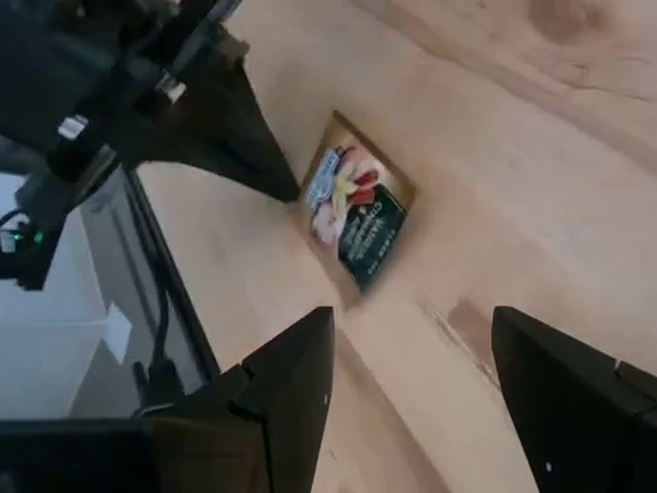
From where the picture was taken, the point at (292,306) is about 24.0 cm away.
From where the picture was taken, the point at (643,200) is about 12.2 cm away.
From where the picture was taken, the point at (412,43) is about 19.7 cm away.
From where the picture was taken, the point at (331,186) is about 22.3 cm away.
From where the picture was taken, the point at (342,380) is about 20.6 cm away.
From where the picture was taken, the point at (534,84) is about 15.2 cm away.
